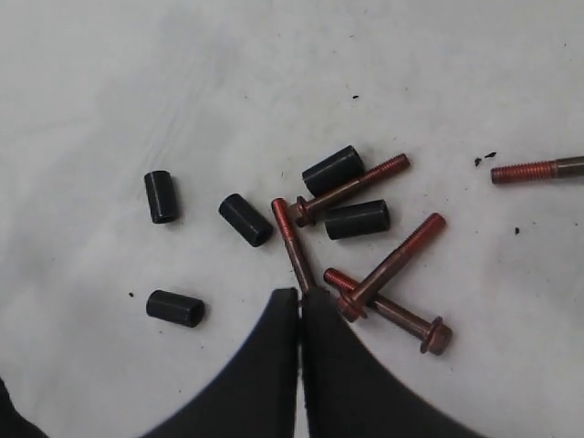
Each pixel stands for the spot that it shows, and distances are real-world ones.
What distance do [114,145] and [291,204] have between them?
16.0 cm

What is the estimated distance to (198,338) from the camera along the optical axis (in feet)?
0.940

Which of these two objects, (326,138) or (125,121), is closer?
(326,138)

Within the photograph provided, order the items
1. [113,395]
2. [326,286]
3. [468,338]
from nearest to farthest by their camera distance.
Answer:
[468,338]
[326,286]
[113,395]

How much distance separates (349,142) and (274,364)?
203 millimetres

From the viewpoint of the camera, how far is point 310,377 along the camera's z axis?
0.097m

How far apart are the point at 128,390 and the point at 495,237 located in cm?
25.0

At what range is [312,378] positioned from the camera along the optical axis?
0.314ft

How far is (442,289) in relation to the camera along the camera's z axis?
23.8cm

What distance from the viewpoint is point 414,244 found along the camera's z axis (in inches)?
9.44

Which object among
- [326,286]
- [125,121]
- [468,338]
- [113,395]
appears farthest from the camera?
[125,121]

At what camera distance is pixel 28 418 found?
0.327 meters

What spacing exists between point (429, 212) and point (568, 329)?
0.086 meters

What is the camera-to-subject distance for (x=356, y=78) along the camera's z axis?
28.2cm

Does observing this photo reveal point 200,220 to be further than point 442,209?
Yes

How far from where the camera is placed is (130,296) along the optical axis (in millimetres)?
314

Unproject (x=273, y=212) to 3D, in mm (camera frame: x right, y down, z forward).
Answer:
(-16, 9, 279)

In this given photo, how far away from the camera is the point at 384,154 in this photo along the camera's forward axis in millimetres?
265

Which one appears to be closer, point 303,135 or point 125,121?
point 303,135

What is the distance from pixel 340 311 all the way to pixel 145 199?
0.169m

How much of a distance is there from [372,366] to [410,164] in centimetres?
18.7

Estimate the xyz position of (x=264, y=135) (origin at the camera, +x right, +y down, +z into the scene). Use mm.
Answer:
(-23, -42, 299)

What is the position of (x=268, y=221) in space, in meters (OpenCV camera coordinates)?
(-0.019, 0.015, 0.285)
